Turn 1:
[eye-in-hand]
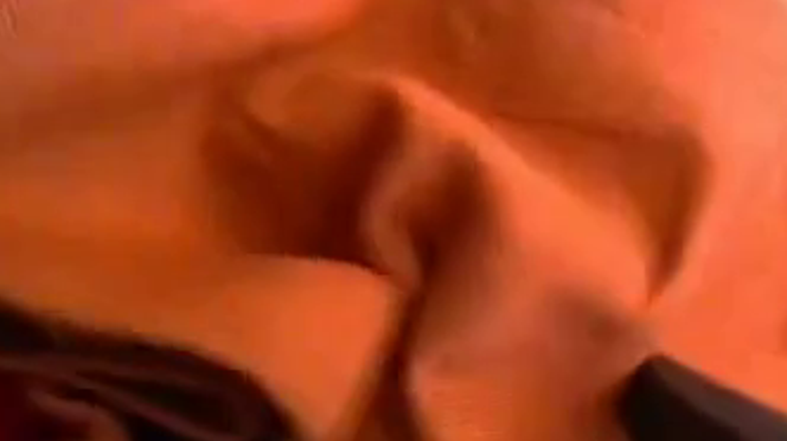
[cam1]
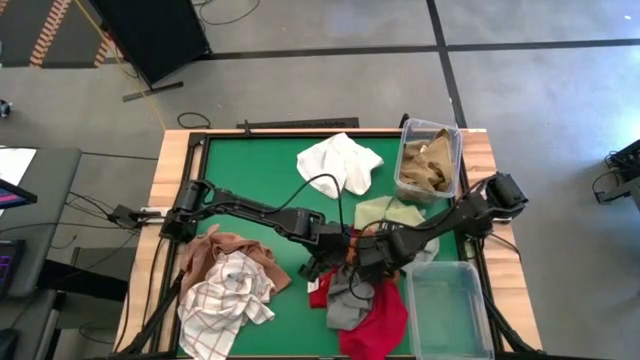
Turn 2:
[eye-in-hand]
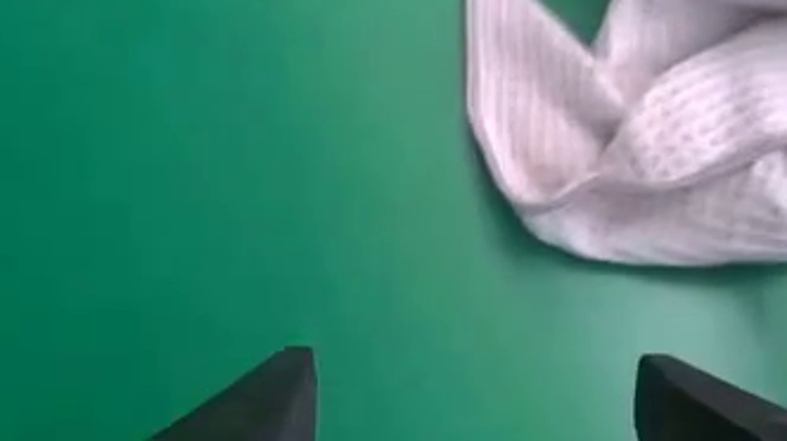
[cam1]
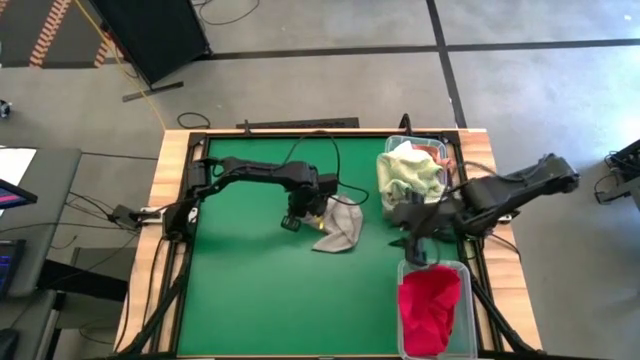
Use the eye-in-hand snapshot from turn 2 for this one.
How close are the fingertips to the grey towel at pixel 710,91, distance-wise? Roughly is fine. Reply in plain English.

Something like 26 centimetres.

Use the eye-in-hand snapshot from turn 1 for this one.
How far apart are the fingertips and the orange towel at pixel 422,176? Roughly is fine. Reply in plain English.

Around 3 centimetres to the orange towel at pixel 422,176.

